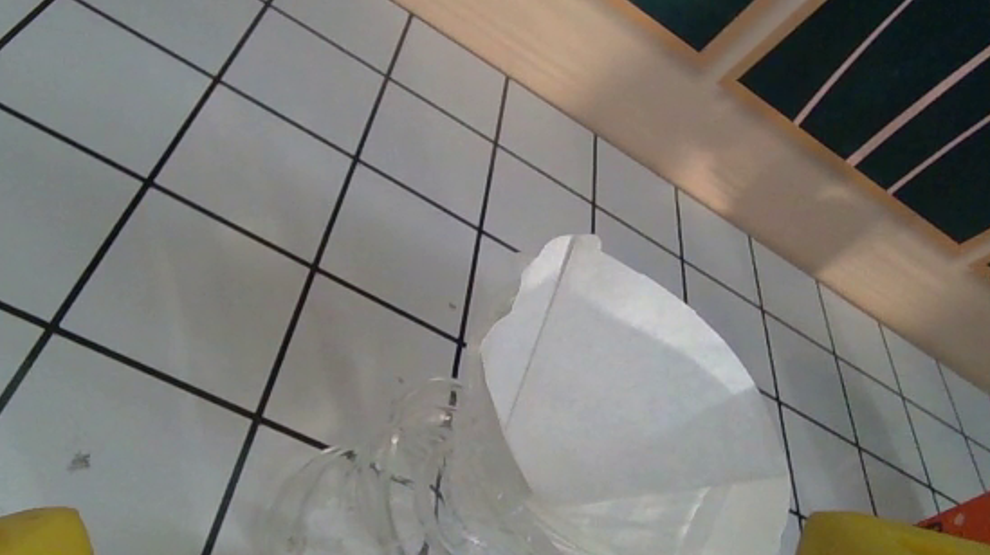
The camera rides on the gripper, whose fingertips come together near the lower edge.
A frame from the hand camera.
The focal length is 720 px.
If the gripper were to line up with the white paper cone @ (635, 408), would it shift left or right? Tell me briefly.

Hmm, right.

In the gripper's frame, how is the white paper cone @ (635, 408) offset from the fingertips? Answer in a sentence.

Move 0.064 meters to the right, 0.067 meters down and 0.122 meters forward.

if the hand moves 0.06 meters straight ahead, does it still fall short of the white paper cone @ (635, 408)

Yep

